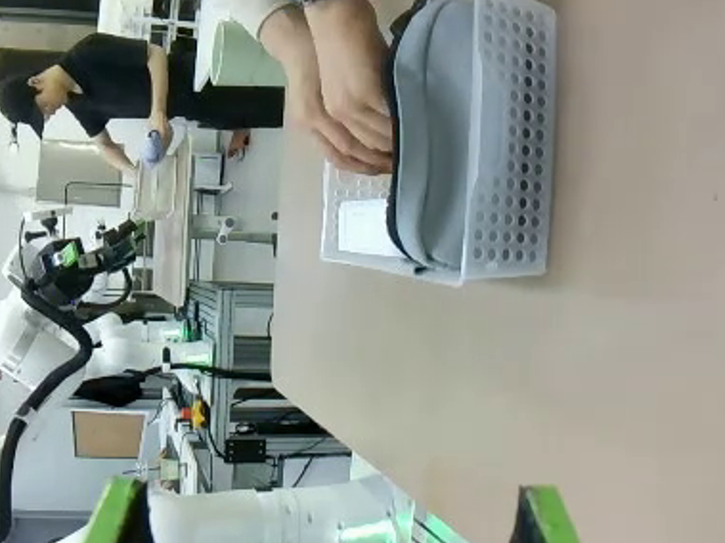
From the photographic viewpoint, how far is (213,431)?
2370 millimetres

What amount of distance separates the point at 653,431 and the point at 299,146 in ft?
2.553

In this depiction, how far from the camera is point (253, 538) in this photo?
893mm

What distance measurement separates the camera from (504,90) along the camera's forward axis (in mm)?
445

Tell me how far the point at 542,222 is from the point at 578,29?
13.7 cm

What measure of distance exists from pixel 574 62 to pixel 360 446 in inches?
19.61

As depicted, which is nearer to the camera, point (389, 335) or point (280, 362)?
point (389, 335)

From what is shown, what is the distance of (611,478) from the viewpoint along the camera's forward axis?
1.296ft

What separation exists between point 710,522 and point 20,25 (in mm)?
6200

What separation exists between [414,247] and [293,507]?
1.971 ft

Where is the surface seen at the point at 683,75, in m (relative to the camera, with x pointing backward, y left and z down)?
(-0.351, -0.183, -0.110)

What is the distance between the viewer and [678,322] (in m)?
0.355

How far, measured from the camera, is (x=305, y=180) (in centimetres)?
100.8

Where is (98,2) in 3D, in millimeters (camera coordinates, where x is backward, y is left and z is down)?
(-5430, 2271, -2386)

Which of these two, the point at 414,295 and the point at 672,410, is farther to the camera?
the point at 414,295

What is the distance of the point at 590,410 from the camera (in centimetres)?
42.0

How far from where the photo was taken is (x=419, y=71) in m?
0.469

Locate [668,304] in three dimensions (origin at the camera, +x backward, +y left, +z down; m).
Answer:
(-0.363, -0.173, 0.018)

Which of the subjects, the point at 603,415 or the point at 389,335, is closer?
the point at 603,415

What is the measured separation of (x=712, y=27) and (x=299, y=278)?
30.00 inches

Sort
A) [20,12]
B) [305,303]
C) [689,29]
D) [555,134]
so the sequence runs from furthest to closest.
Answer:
[20,12] → [305,303] → [555,134] → [689,29]

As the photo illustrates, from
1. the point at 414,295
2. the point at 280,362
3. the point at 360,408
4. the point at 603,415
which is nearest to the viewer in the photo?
the point at 603,415

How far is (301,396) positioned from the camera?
0.995 meters
